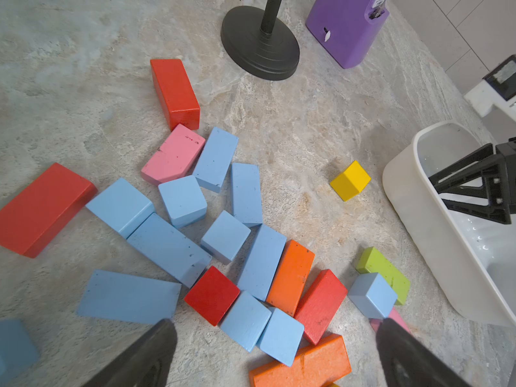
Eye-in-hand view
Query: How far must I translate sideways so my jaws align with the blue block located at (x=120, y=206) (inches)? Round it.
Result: Left: 4 in.
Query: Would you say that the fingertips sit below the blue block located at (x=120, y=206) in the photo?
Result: Yes.
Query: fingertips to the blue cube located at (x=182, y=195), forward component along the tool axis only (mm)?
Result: 92 mm.
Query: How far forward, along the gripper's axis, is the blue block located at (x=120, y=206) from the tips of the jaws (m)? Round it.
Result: 0.07 m.
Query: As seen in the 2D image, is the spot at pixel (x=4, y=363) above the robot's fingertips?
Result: No.
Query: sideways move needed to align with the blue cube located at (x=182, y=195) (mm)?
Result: Left: 75 mm.
